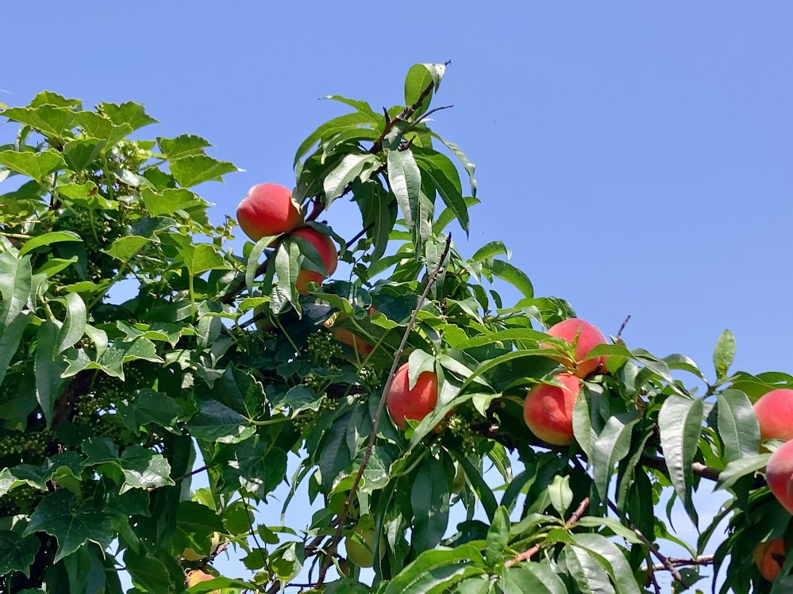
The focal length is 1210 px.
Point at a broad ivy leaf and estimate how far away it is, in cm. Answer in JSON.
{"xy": [70, 523], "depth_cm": 124.1}
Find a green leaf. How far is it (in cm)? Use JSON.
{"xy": [680, 443], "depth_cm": 110.3}
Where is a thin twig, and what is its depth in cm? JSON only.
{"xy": [379, 415], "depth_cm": 116.3}
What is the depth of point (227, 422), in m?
1.306
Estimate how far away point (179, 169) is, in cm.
145.0
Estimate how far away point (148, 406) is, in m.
1.301
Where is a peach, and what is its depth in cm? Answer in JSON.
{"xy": [552, 410], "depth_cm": 119.0}
